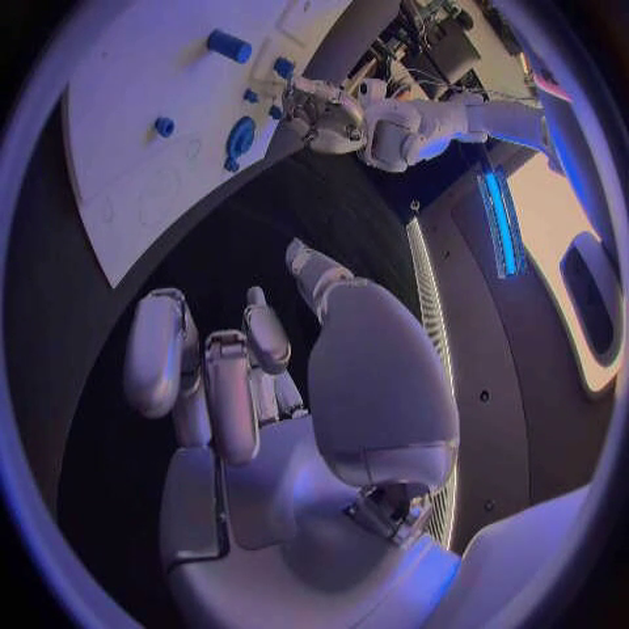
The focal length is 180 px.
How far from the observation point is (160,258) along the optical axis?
0.22 meters

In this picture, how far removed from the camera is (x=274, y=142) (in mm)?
365

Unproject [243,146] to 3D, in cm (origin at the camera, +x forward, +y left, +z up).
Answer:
(22.2, 10.4, 21.4)

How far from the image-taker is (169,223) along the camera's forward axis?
0.19m

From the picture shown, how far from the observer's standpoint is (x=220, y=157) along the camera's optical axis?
0.707 feet

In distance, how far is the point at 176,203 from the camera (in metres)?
0.18

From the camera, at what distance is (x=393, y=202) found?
2461mm

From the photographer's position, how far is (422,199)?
2.38 meters

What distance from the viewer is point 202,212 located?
28.1cm

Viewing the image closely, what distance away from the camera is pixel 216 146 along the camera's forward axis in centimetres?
18.7

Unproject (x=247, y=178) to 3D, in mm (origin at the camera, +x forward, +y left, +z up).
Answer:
(374, 153, 267)

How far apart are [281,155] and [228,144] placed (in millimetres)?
341

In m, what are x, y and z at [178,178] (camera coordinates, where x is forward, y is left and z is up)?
(0.159, 0.160, 0.134)

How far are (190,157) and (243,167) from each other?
0.582 feet

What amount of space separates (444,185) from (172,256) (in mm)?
3593
